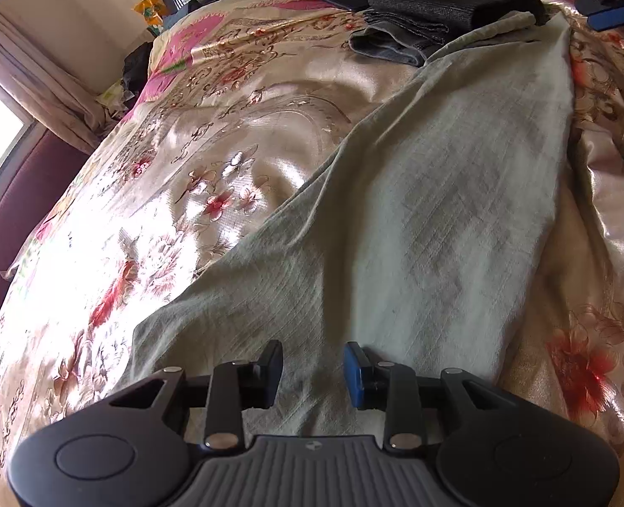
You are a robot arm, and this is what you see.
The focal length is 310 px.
(1) i need the depth for the spot at pixel (240, 81)
Options: 303 millimetres | 510 millimetres
Solution: 510 millimetres
(2) what is distance of the spot at pixel (145, 357) to the camera
Options: 290 millimetres | 182 millimetres
Solution: 182 millimetres
(3) Pick the nearer of the spot at pixel (435, 21) and the floral bedspread seen at (176, 185).
Options: the floral bedspread seen at (176, 185) | the spot at pixel (435, 21)
Solution: the spot at pixel (435, 21)
(4) The spot at pixel (146, 419) closer than the spot at pixel (386, 13)?
Options: Yes | No
Solution: Yes
(5) Report the depth value at the spot at pixel (387, 71).
Options: 140 millimetres | 65 millimetres | 650 millimetres | 301 millimetres
Solution: 301 millimetres
(6) Could you tell me how far apart the spot at pixel (386, 13) and the spot at pixel (240, 81) really are?
Options: 305 millimetres | 159 millimetres
Solution: 305 millimetres
(7) Need depth of the spot at pixel (495, 321) from the camera.
Options: 74 millimetres | 120 millimetres
Solution: 120 millimetres
(8) how far is the spot at pixel (435, 21) from the floral bedspread seen at (176, 185) in real life
Options: 369 millimetres | 688 millimetres | 198 millimetres
Solution: 369 millimetres
